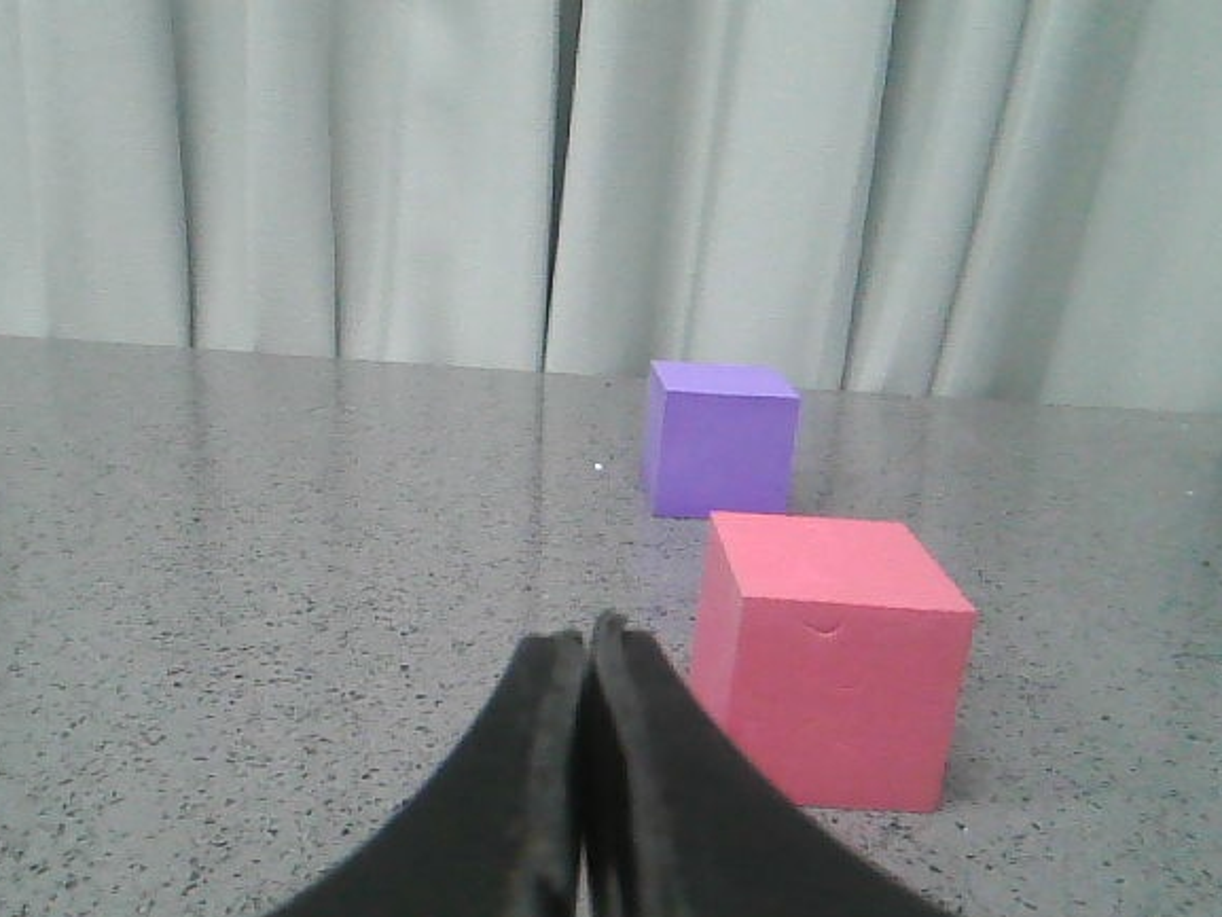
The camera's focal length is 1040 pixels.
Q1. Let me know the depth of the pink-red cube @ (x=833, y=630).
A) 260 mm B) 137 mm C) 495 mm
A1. A) 260 mm

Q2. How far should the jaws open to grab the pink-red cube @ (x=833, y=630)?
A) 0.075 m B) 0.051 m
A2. A) 0.075 m

